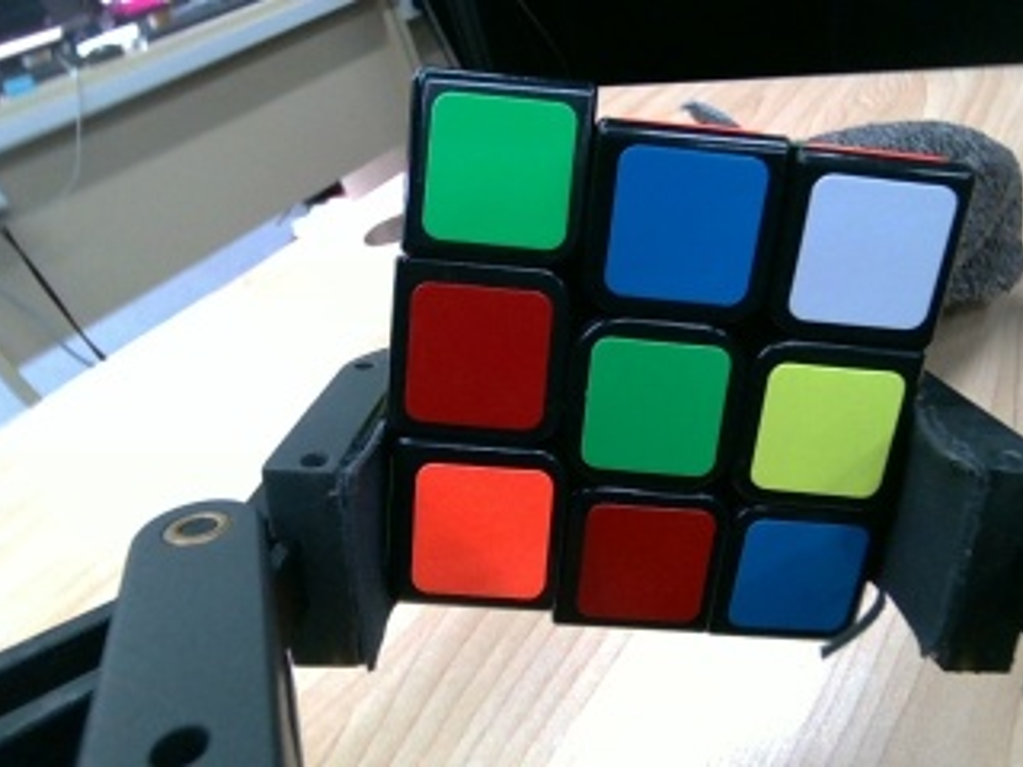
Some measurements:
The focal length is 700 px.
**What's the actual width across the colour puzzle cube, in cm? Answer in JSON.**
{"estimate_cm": 5.9}

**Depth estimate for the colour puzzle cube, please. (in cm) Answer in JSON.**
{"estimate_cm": 7.7}

